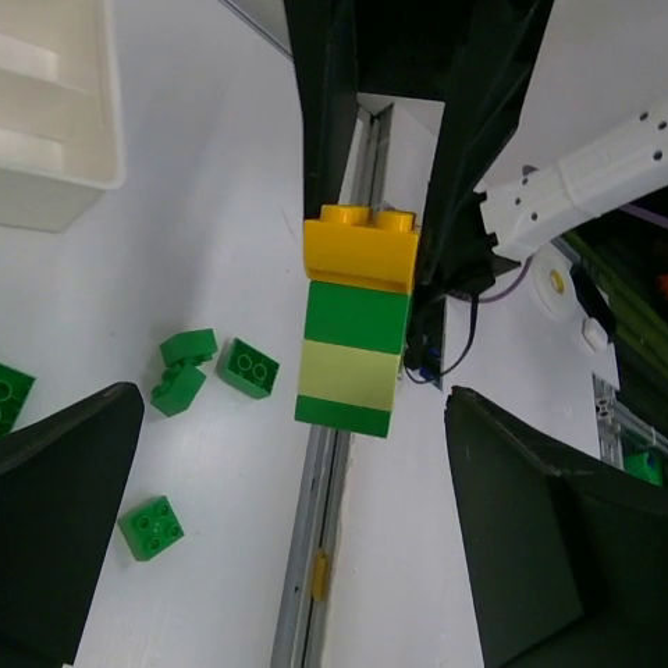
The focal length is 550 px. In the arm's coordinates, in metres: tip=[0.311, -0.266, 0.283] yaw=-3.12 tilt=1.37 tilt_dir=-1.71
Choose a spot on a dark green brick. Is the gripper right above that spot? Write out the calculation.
Dark green brick: pixel (344, 316)
Spot straight below the gripper: (44, 506)
Error right in the image ≈ 0.019 m
Error up in the image ≈ 0.030 m
Image right, in the arm's axes = (cos(yaw), sin(yaw)) = (cos(-3.12), sin(-3.12)) = (-1.000, -0.022)
Image up, in the arm's axes = (-sin(yaw), cos(yaw)) = (0.022, -1.000)
Move = error right × image right + error up × image up = 0.019 × (-1.000, -0.022) + 0.030 × (0.022, -1.000) = (-0.018, -0.030) m
Target = tip + move = (0.311, -0.266) + (-0.018, -0.030) = (0.293, -0.296) m
Distance to move = √((-0.018)² + (-0.030)²) = 0.035 m
Lined up (within 0.02 m)? 0.035 ≥ 0.02, so no
